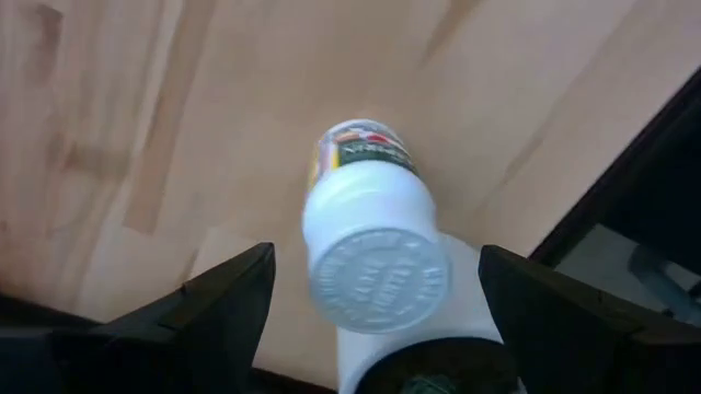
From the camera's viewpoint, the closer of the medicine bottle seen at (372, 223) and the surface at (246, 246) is the medicine bottle seen at (372, 223).
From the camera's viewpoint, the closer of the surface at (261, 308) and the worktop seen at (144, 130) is the surface at (261, 308).
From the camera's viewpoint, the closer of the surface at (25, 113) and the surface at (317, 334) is the surface at (25, 113).
